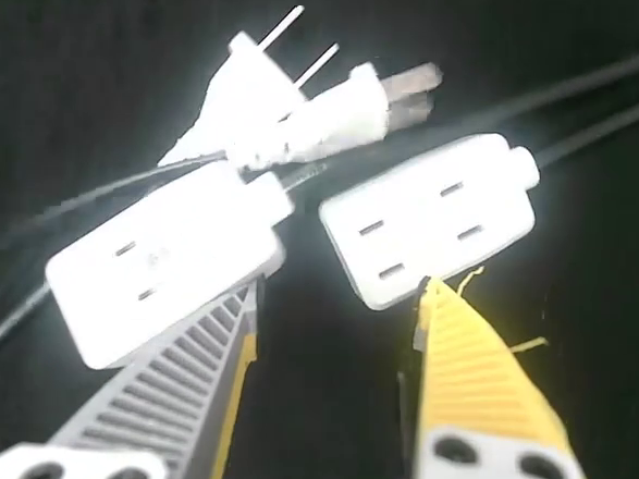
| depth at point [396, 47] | 136 mm |
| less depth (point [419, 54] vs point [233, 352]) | Point [233, 352] |
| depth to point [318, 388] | 145 mm |
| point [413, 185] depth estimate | 132 mm |
